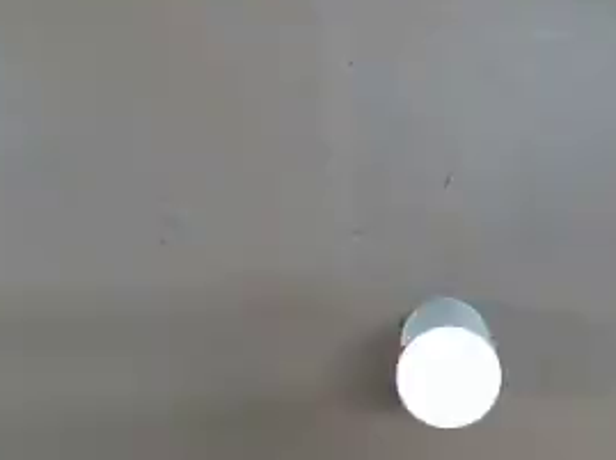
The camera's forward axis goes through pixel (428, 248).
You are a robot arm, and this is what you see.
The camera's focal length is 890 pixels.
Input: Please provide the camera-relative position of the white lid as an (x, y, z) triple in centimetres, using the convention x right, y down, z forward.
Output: (1.1, 6.5, 46.6)
